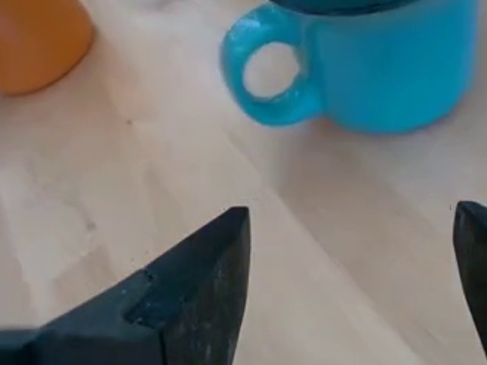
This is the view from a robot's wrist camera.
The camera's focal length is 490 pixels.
<question>The teal mug seen at column 376, row 18 is the target. How far do I shift sideways and vertically to align? Report lengths in cm. Roughly is fine. Answer in a sentence.</question>
<answer>The offset is 2 centimetres to the right and 3 centimetres up.</answer>
<question>What is the projected distance from the fingertips to the teal mug seen at column 376, row 18 along the approach direction? Report lengths in cm. Roughly is fine. Tell me briefly.</question>
<answer>10 centimetres or so.</answer>
